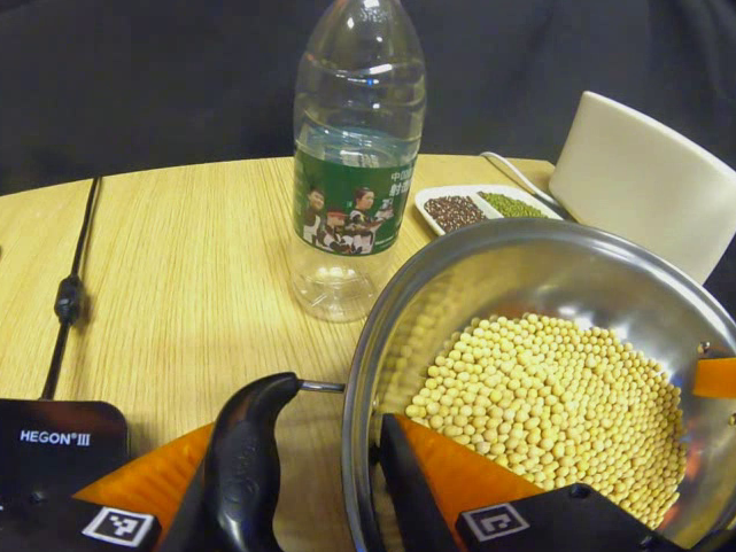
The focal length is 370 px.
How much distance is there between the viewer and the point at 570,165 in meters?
0.382

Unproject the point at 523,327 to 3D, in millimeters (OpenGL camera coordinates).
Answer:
(102, -38, -222)

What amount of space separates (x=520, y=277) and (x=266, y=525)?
0.660 ft

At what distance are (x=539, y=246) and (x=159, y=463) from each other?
0.223m

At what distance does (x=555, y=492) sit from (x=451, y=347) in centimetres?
13.0

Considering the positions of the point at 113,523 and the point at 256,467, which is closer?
the point at 113,523

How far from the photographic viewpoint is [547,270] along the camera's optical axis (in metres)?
0.220

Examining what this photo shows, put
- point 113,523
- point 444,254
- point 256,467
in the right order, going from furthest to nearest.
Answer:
point 444,254 → point 256,467 → point 113,523

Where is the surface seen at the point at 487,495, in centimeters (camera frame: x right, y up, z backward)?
(3.8, -7.0, -8.4)

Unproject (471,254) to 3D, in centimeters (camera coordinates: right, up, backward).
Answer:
(5.4, 1.2, -18.5)

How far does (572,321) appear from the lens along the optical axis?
235 mm

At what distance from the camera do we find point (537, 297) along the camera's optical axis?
23.3 cm

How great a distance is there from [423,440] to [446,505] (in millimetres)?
39

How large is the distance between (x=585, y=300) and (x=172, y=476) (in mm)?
269

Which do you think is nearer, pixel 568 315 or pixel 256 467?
pixel 256 467

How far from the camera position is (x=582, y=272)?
0.224m

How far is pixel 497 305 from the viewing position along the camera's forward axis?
0.223 m

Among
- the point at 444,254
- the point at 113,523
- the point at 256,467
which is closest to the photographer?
the point at 113,523

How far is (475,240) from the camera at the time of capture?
189mm

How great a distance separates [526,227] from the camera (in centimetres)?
20.3

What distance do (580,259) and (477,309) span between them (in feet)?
0.279

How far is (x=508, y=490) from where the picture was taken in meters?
0.085
